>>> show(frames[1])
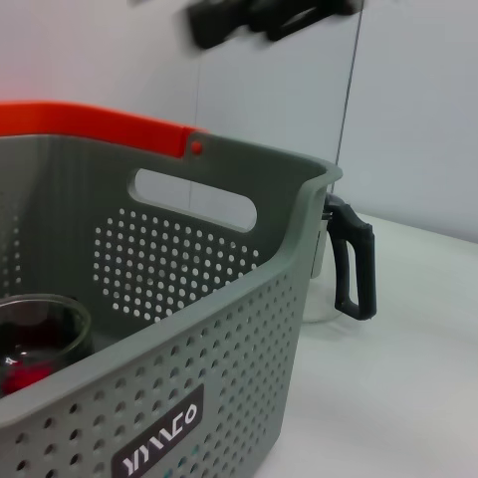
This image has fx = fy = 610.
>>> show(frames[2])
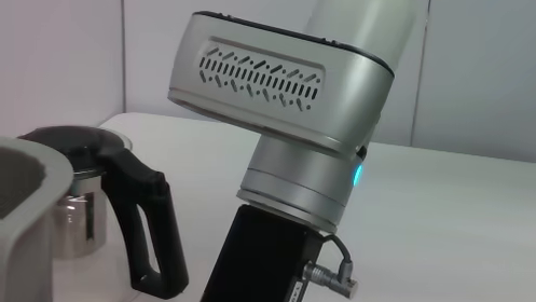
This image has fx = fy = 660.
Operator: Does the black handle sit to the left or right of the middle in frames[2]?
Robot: left
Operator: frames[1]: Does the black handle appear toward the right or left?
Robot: right
